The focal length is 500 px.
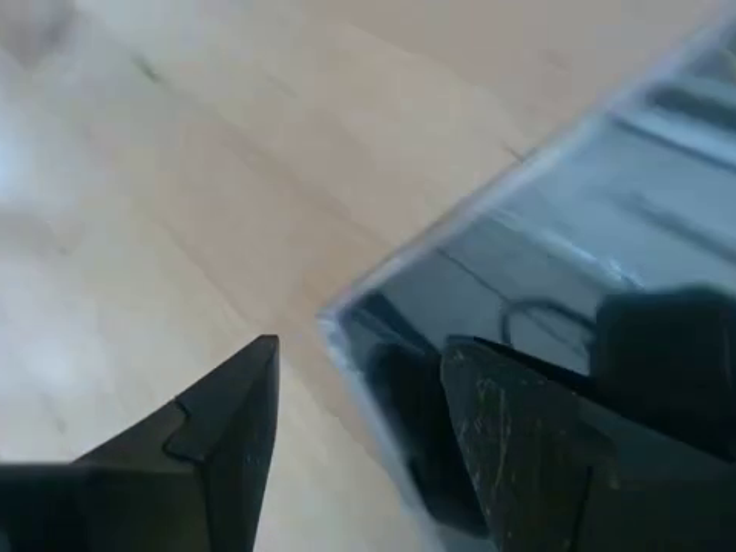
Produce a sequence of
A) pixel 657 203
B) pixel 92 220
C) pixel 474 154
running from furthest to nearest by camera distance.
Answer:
pixel 92 220, pixel 474 154, pixel 657 203

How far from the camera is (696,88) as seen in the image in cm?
10.3

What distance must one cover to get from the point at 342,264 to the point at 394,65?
0.189ft

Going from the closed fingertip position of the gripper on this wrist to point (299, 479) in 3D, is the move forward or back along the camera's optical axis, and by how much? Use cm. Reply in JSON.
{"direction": "forward", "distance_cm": 2.5}

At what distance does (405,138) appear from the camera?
0.134 meters

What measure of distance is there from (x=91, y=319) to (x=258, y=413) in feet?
0.489

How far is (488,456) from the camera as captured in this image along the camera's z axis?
0.309ft

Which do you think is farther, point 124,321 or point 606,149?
point 124,321

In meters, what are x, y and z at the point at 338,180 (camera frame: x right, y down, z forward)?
(-0.009, -0.028, 0.143)

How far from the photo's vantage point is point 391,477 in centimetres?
12.2

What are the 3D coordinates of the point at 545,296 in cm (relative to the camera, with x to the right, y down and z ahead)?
(3.7, 0.4, 10.9)

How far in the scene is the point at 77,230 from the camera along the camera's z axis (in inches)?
8.16

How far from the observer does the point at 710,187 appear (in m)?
0.099

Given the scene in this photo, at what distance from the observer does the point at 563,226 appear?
109 mm

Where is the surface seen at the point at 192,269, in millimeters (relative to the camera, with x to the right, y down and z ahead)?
(-61, -2, 168)

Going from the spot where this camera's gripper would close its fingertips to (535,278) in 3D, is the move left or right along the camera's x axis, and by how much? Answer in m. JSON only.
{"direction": "right", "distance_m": 0.035}

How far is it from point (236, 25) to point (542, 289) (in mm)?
140

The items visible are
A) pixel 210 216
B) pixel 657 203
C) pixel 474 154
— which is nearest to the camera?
pixel 657 203

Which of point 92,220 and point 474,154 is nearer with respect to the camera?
point 474,154

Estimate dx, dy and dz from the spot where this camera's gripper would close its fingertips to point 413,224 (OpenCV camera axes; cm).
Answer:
(1.0, -3.2, 1.8)

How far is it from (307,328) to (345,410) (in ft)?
0.083

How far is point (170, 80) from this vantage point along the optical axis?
0.187 m

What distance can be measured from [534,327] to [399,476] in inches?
1.91

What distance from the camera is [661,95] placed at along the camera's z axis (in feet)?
0.348

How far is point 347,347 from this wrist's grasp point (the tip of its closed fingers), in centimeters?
2.3

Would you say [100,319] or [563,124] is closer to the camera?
[563,124]

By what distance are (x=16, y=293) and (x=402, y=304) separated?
0.208 meters
